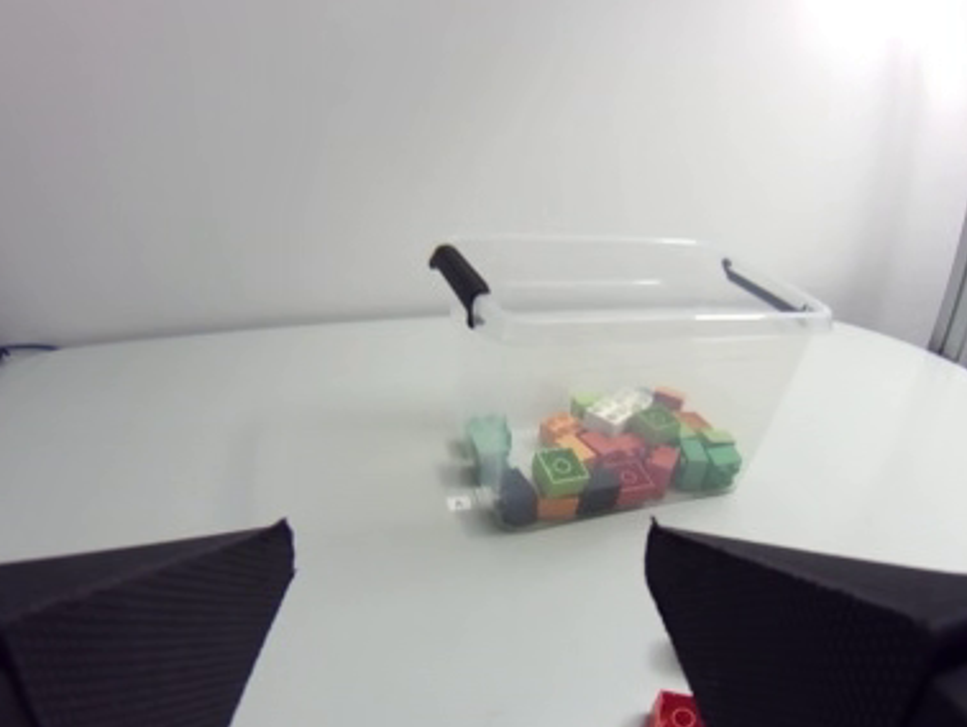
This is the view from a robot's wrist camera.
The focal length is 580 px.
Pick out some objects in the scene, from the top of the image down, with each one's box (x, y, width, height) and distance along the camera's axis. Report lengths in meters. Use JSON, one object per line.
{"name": "clear plastic box", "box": [430, 238, 401, 289], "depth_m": 0.360}
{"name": "green toy brick", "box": [629, 404, 54, 41], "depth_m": 0.400}
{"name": "green toy brick", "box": [466, 415, 46, 71], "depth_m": 0.407}
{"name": "green toy brick", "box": [673, 438, 38, 53], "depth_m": 0.443}
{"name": "green toy brick", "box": [704, 445, 38, 44], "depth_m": 0.445}
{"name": "red toy brick", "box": [645, 445, 33, 49], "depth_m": 0.425}
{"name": "green toy brick", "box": [532, 448, 56, 51], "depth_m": 0.400}
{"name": "red toy brick", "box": [611, 458, 49, 49], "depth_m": 0.433}
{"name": "orange toy brick", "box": [537, 497, 41, 25], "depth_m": 0.423}

